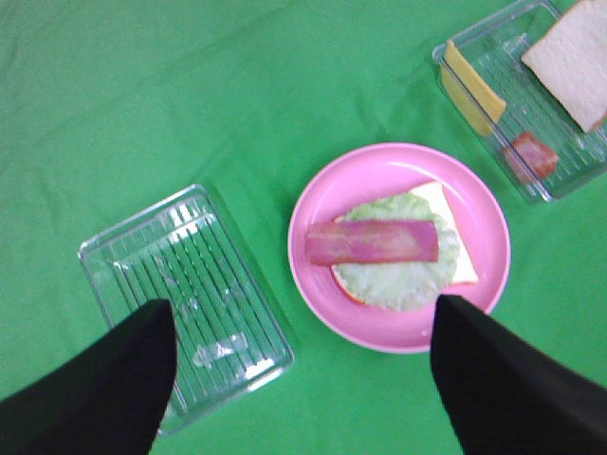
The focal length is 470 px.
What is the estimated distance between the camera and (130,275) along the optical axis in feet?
1.592

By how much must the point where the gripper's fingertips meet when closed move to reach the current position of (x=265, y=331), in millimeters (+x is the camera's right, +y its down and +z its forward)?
(-36, 92, 343)

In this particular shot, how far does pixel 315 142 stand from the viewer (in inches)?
20.25

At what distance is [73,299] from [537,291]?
0.465 m

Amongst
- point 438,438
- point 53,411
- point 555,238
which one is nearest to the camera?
point 53,411

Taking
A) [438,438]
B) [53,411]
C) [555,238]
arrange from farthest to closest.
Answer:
[555,238], [438,438], [53,411]

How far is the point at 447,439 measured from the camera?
434 mm

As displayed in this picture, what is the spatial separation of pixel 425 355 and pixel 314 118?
0.897 feet

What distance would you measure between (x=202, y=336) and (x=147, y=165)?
195mm

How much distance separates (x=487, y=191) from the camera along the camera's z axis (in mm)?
458

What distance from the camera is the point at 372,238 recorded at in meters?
0.449

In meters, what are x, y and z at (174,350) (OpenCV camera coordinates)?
(-0.032, 0.037, 0.120)

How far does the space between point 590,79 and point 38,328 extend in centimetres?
60.2

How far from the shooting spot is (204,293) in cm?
47.6

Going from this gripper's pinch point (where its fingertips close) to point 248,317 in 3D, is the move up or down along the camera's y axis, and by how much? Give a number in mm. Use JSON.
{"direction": "down", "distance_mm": 78}

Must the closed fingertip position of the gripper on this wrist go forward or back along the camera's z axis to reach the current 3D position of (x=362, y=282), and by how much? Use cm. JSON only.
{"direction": "forward", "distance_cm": 32.7}

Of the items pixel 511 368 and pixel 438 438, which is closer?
pixel 511 368

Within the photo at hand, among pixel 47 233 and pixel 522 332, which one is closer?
pixel 522 332

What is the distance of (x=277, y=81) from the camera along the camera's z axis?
21.11 inches

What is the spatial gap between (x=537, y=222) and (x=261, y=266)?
28.5 cm

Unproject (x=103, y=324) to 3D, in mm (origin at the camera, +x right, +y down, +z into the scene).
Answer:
(-199, 119, 474)

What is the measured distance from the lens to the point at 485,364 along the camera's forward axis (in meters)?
0.092

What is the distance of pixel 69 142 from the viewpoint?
20.79 inches

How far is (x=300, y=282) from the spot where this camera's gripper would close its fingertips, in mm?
329

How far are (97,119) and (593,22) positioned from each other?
1.693 feet

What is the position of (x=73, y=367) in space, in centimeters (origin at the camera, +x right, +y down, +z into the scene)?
(-4.1, 2.9, 8.4)

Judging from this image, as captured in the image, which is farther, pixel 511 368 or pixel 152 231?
pixel 152 231
